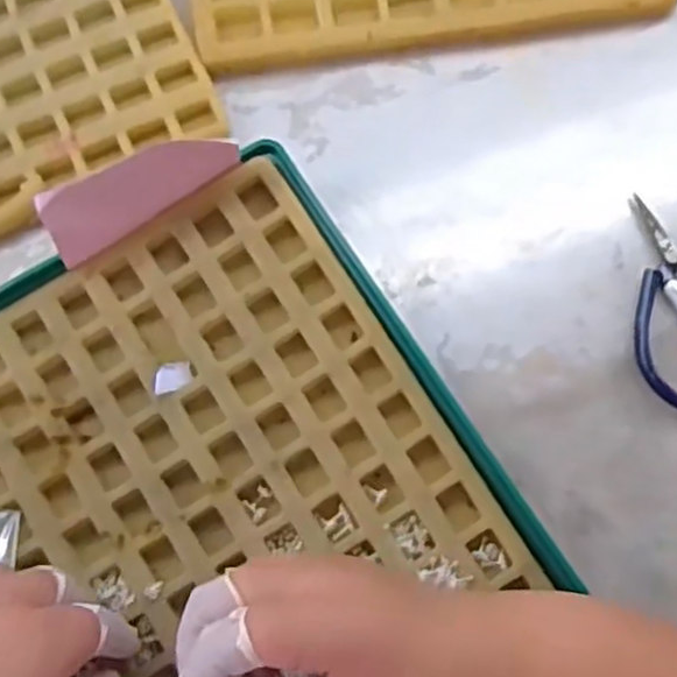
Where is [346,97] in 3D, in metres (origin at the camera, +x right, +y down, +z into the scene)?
(0.004, -0.127, 0.479)

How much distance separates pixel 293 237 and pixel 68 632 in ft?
0.702

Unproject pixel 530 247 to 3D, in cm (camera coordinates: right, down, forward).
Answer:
(9.8, -4.5, 44.6)

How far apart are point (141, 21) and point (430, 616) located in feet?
1.164

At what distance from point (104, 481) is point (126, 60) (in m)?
0.226

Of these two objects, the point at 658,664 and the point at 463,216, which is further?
the point at 463,216

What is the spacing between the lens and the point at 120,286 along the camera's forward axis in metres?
0.427

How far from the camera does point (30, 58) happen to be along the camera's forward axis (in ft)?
1.547

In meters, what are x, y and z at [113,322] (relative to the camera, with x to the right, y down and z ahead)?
(-0.106, -0.006, 0.407)

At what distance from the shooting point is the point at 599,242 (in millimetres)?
445

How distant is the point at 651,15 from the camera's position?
19.14 inches

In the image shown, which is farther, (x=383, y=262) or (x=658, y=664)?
(x=383, y=262)

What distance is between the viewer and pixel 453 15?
48.1 cm

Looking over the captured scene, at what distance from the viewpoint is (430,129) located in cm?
47.2

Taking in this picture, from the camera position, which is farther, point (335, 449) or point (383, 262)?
point (383, 262)

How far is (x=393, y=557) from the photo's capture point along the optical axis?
0.372m

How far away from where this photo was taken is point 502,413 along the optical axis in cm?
41.6

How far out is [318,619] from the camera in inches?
10.84

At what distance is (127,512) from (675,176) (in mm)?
327

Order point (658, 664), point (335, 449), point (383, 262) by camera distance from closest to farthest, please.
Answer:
1. point (658, 664)
2. point (335, 449)
3. point (383, 262)

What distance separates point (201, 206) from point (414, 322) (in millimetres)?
119

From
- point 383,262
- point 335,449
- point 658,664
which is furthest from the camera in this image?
point 383,262

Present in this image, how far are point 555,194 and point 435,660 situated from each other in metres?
0.263
